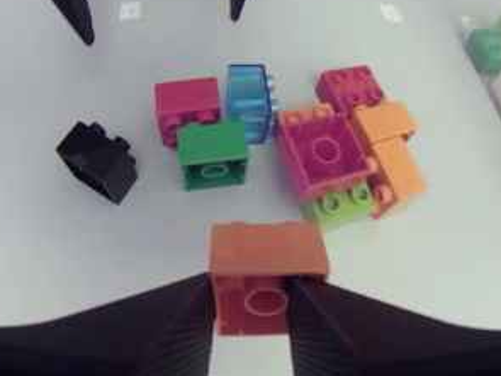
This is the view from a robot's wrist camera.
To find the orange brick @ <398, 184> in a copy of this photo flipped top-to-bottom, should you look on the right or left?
right

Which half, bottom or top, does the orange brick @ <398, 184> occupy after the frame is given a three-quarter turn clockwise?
top

